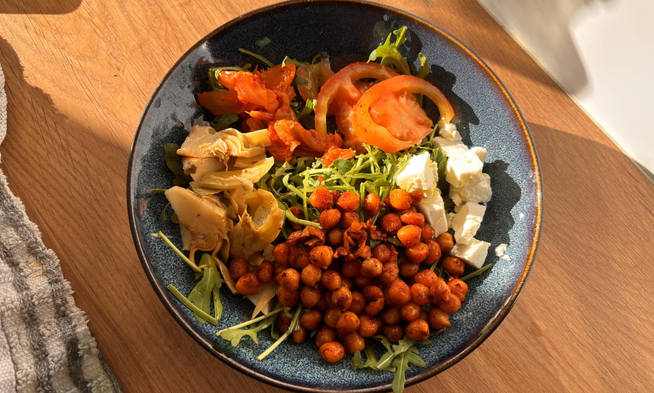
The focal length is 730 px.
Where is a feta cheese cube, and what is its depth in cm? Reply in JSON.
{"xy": [419, 175], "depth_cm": 36.4}
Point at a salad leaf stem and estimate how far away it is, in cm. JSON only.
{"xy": [284, 335], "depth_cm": 35.6}
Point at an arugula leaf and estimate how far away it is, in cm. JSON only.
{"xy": [392, 52], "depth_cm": 39.5}
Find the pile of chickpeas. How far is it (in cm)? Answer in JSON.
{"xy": [360, 273], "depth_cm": 36.1}
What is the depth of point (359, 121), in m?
0.385
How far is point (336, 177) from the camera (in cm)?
37.8
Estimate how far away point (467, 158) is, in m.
0.378
